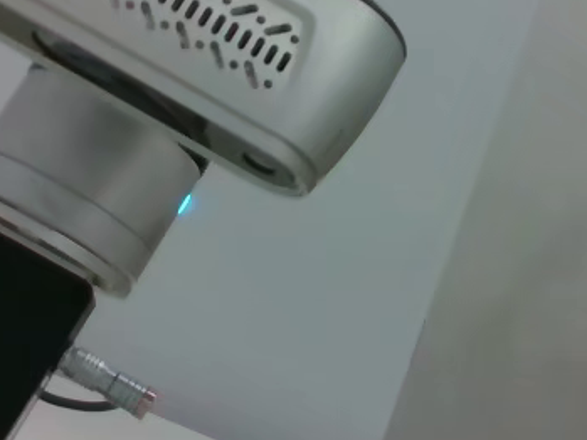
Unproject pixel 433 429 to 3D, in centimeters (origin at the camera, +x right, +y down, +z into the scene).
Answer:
(24.3, 36.6, 178.6)

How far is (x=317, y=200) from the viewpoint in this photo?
0.927 meters

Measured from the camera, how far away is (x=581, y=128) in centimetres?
173.9

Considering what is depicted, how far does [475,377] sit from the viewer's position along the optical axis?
1.780 m

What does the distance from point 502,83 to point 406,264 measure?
0.612ft

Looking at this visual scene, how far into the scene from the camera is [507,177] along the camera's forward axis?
5.617 ft

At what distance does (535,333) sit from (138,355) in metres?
1.026

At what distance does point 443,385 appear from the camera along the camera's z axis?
177.0 centimetres

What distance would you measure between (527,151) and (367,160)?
0.856 metres

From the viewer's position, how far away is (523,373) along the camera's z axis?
5.912 ft

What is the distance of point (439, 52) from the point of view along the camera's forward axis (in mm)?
923

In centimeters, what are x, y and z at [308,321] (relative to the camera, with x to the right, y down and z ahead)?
(1.4, 9.3, 92.8)

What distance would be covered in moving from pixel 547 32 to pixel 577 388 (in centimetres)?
63.8

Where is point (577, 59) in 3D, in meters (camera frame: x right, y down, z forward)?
(0.480, -0.272, 1.725)

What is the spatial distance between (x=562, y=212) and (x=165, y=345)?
3.311 feet

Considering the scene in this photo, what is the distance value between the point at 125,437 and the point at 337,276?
242mm

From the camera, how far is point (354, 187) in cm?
92.8

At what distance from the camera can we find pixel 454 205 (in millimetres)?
933
